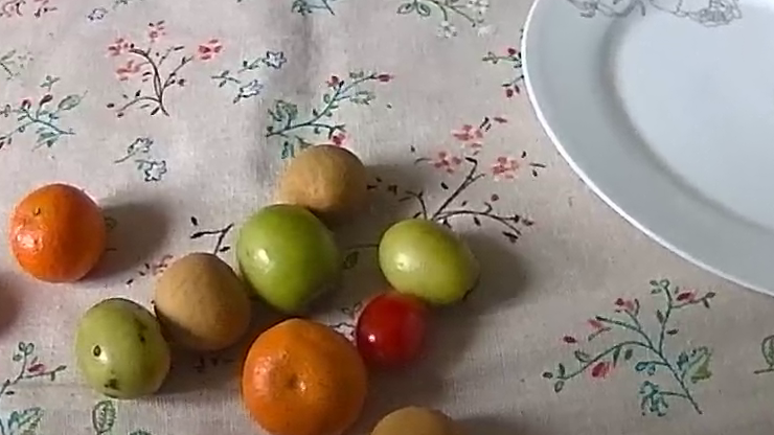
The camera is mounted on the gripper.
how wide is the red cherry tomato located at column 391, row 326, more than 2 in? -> No
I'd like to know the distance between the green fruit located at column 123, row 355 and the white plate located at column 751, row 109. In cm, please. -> 24.2
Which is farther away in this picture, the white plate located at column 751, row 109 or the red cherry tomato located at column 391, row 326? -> white plate
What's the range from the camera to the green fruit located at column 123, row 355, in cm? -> 19.3
